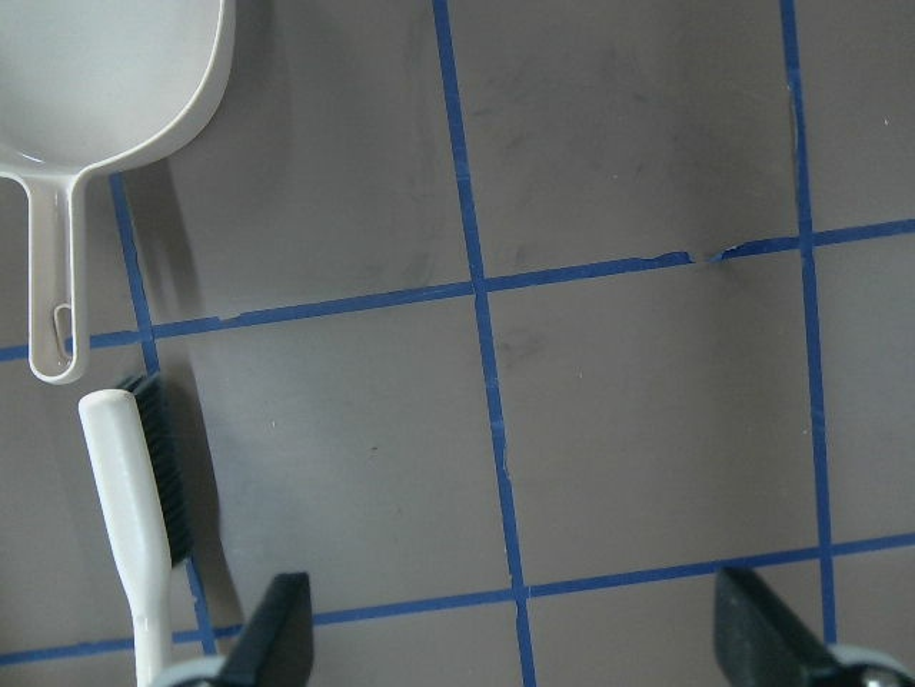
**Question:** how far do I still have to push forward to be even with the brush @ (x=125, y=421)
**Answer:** 27.6 centimetres.

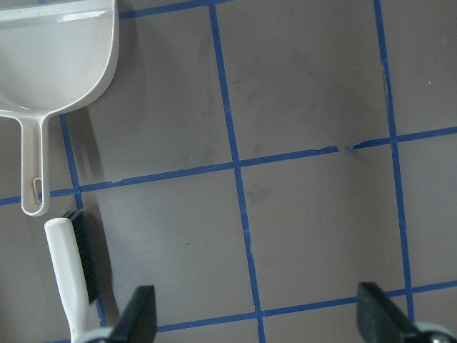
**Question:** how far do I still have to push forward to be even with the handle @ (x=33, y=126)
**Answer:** 29.3 centimetres.

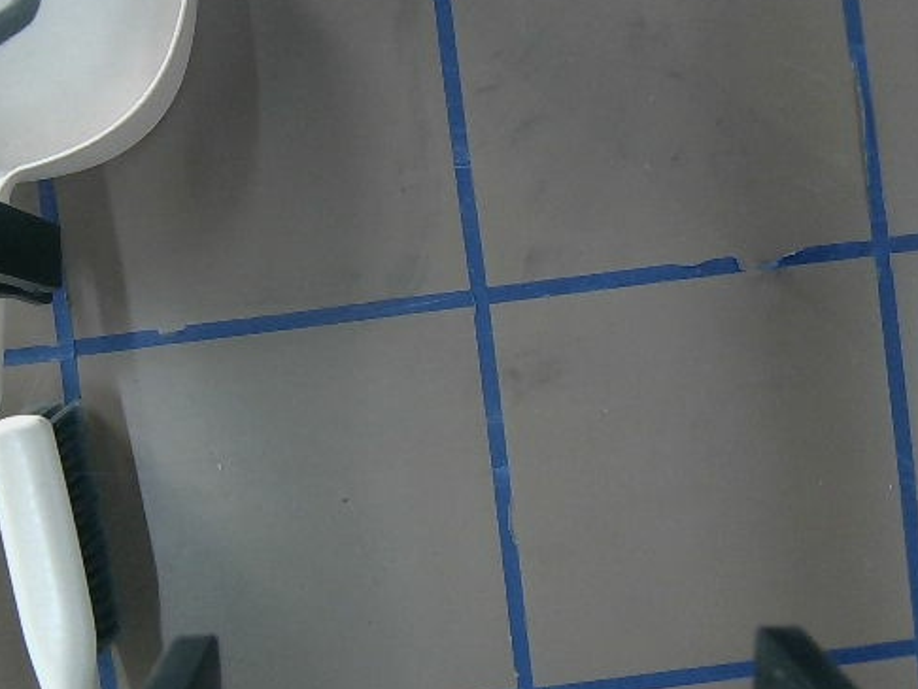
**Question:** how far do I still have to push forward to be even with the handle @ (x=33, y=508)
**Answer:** 29.7 centimetres.

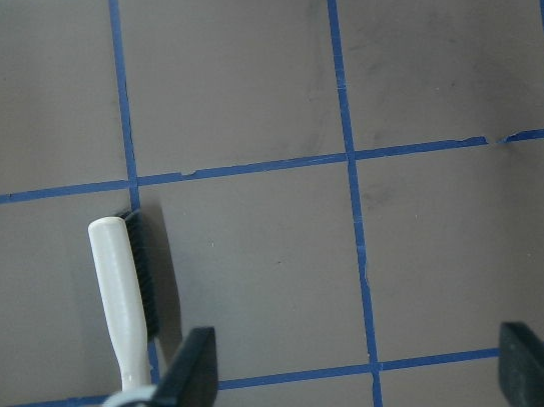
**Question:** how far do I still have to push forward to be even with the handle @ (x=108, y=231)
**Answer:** 30.3 centimetres.

